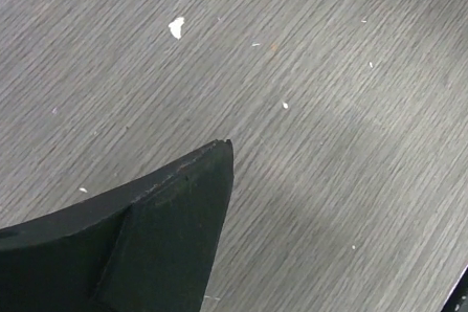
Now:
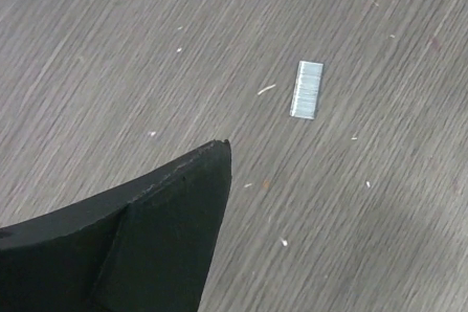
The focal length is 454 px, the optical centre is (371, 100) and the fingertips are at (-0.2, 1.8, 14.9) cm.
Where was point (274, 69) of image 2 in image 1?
out of view
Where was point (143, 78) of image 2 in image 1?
out of view
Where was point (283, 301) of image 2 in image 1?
[277, 159]
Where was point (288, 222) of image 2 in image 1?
[291, 86]
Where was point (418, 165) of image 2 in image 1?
[416, 57]
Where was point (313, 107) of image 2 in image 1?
out of view
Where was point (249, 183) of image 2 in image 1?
[257, 43]
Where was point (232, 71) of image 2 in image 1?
out of view
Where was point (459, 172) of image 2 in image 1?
[450, 69]
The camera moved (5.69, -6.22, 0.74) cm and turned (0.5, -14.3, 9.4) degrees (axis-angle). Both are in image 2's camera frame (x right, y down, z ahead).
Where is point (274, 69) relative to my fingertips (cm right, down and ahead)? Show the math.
Same point in image 1: out of view, so can't triangulate
Estimated depth: about 23.3 cm
Right of the camera = (x - centre x) * depth / focal length = (274 - 371) * 23.3 / 454 = -5.0 cm
Down from the camera = (y - centre y) * depth / focal length = (69 - 100) * 23.3 / 454 = -1.6 cm
From the fingertips = (right, down, depth) - fingertips = (-5.0, -1.6, 23.3) - (-0.2, 1.8, 14.9) = (-4.8, -3.4, 8.4) cm
Is that point where the fingertips would close? no
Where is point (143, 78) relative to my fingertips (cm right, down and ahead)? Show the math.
Same point in image 1: out of view, so can't triangulate
Estimated depth: about 23.1 cm
Right of the camera = (x - centre x) * depth / focal length = (143 - 371) * 23.1 / 454 = -11.6 cm
Down from the camera = (y - centre y) * depth / focal length = (78 - 100) * 23.1 / 454 = -1.1 cm
From the fingertips = (right, down, depth) - fingertips = (-11.6, -1.1, 23.1) - (-0.2, 1.8, 14.9) = (-11.4, -2.9, 8.2) cm
Is that point where the fingertips would close? no
